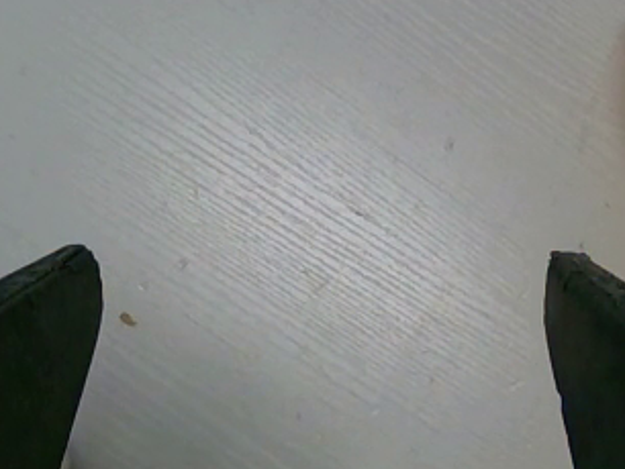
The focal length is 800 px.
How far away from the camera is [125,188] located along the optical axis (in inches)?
12.56

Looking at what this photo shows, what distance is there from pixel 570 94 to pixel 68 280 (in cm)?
28.5

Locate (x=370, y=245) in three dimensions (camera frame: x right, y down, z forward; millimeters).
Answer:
(25, 4, 336)

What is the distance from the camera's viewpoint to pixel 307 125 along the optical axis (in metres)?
0.336

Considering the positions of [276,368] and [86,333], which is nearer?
[86,333]

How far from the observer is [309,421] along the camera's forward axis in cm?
32.4

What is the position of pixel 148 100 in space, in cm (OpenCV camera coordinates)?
(-6.6, -5.4, 32.4)

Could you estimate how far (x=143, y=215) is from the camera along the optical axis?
0.319m

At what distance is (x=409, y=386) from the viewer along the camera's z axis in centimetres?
33.3

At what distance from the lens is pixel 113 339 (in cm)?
31.3

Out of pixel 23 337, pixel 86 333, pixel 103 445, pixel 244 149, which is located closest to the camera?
pixel 23 337

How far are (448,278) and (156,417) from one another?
0.428 ft

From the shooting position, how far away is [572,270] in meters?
0.131

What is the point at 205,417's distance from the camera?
317 mm

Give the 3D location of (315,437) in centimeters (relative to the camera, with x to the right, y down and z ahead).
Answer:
(0.2, 8.0, 32.4)

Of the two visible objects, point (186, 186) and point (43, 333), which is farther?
point (186, 186)

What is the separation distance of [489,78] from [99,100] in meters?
0.168

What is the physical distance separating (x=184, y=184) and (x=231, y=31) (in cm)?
6.8

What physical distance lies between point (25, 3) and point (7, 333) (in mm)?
241

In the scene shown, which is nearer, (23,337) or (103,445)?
(23,337)

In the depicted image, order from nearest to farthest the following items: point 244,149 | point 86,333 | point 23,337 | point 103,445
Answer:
point 23,337 < point 86,333 < point 103,445 < point 244,149

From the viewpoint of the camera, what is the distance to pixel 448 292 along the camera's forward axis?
1.117 ft

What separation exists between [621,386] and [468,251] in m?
0.239
